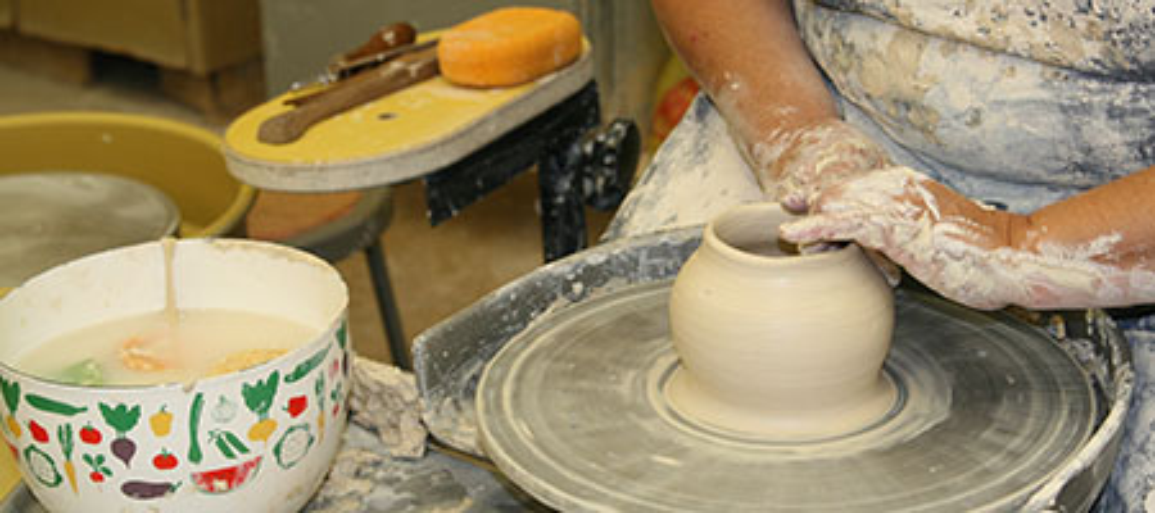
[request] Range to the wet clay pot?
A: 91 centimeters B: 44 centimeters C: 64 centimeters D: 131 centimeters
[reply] D
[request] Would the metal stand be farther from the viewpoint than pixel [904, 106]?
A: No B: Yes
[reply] B
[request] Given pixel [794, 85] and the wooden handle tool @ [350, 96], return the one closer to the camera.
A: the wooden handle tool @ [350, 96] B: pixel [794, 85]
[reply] B
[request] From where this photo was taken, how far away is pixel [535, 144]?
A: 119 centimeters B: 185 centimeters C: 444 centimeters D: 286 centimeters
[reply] B
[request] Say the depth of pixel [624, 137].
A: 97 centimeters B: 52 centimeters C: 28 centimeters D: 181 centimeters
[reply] D
